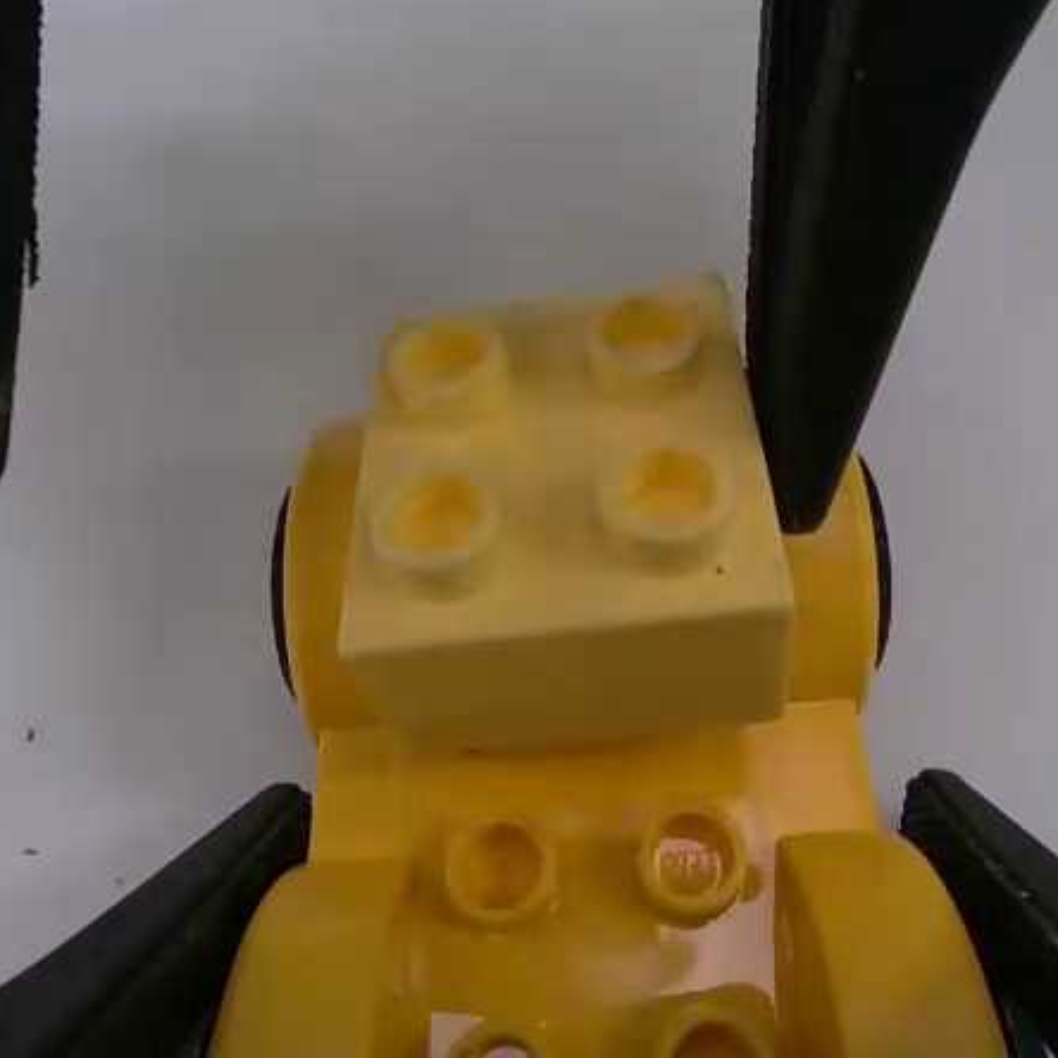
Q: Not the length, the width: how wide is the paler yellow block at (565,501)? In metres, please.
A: 0.031 m
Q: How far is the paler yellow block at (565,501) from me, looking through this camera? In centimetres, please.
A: 7.0 cm
